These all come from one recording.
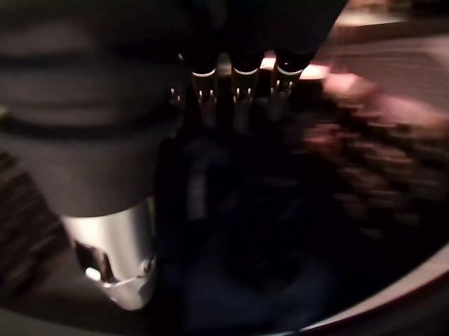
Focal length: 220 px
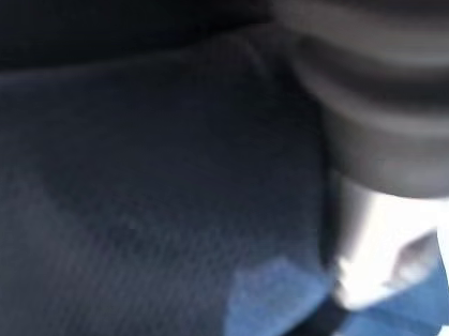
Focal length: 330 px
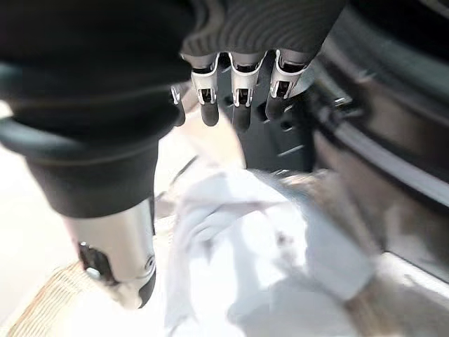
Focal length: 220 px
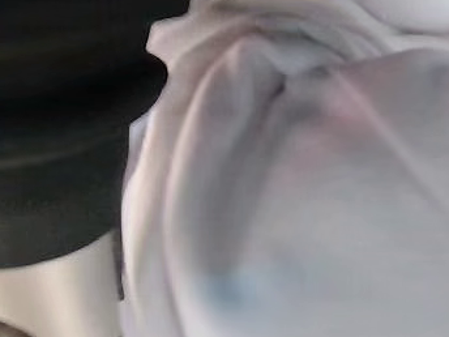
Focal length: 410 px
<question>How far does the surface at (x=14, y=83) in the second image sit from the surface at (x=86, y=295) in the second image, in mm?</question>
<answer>Around 42 mm</answer>
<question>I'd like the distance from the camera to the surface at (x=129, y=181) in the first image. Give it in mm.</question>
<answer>Around 68 mm</answer>
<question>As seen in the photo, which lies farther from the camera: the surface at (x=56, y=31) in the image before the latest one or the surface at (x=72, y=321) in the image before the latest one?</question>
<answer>The surface at (x=72, y=321) in the image before the latest one</answer>
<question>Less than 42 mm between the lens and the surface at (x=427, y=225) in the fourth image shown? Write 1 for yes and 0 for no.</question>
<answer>0</answer>
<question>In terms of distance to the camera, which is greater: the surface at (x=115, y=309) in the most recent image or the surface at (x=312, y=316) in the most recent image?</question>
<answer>The surface at (x=115, y=309) in the most recent image</answer>
